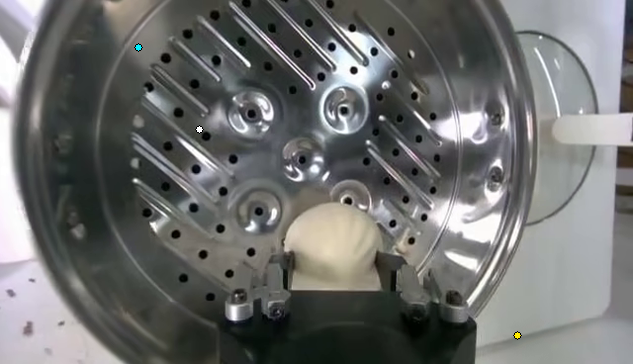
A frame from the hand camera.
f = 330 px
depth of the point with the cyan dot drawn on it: 0.232 m
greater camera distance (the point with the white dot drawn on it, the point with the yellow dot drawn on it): the point with the yellow dot drawn on it
